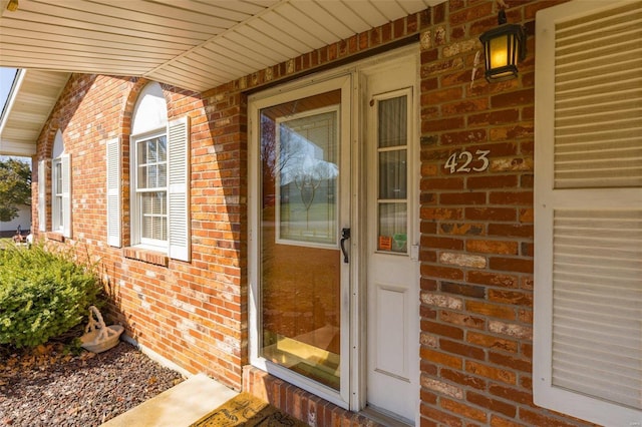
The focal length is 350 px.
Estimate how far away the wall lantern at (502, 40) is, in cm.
154.9
